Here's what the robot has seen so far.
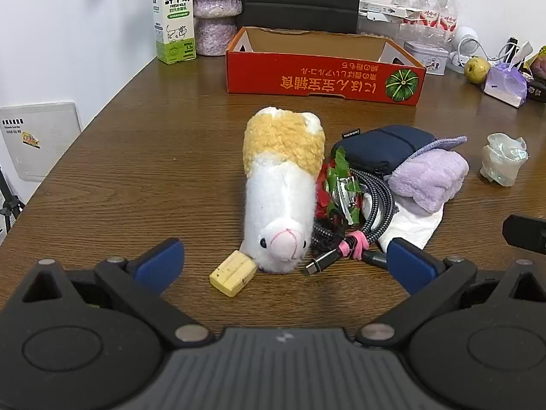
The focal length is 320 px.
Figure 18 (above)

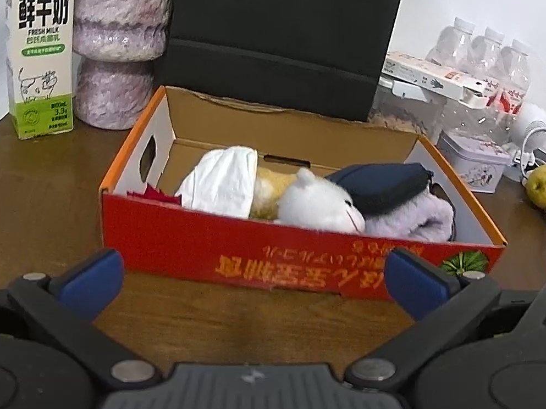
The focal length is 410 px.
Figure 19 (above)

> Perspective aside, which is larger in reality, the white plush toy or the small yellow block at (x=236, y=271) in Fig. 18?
the white plush toy
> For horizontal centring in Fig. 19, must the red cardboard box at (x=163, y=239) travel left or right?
right
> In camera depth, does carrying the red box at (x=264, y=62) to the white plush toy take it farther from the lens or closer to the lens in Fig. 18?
closer
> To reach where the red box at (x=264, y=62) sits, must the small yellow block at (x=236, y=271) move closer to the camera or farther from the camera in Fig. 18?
farther
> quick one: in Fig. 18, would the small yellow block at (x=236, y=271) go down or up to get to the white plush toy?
up
